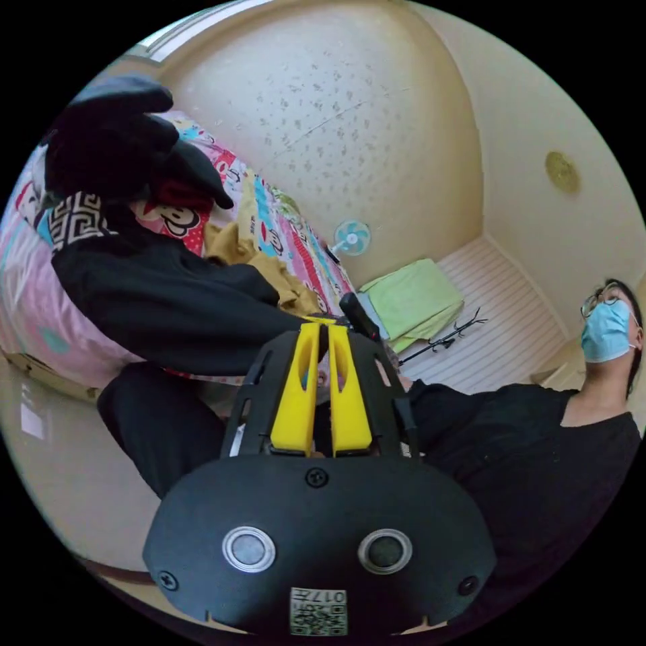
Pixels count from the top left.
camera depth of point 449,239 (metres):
2.413
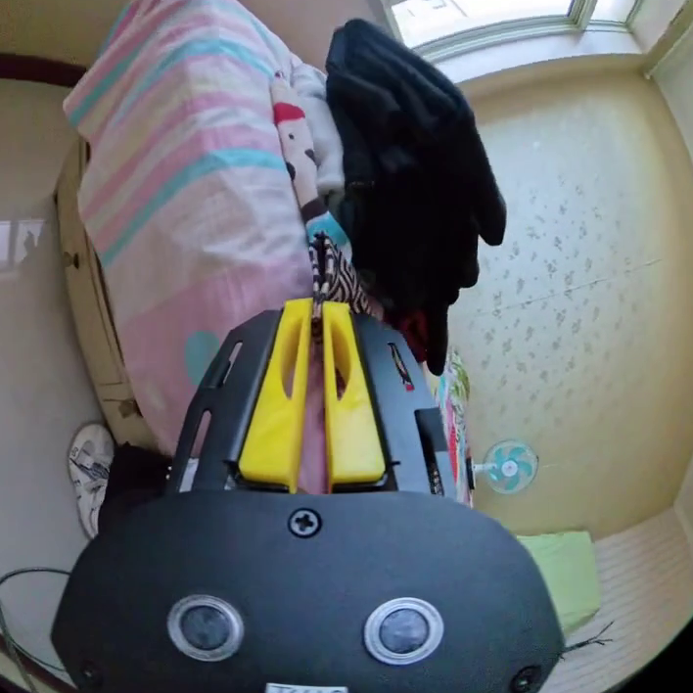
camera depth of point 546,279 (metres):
1.449
